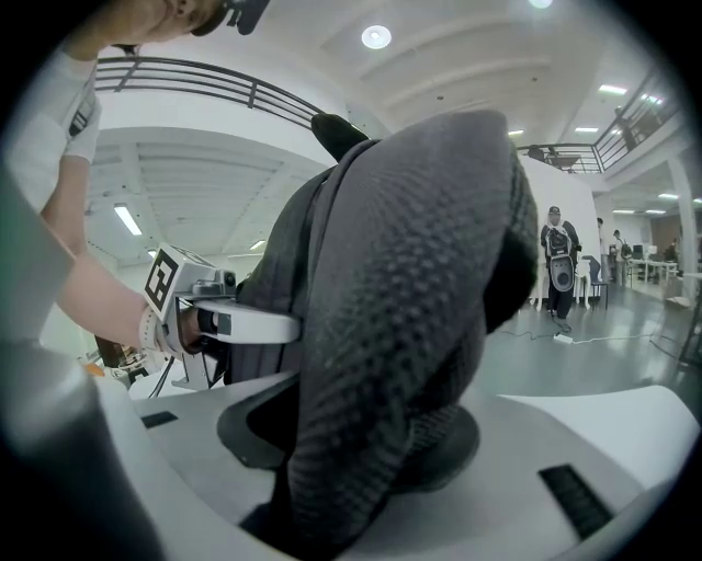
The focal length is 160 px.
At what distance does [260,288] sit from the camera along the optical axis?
0.168 metres

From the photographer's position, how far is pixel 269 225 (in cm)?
349.1

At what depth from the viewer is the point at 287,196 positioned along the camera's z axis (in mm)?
2625

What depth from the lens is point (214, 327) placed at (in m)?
0.137

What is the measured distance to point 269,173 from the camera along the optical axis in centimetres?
194.0
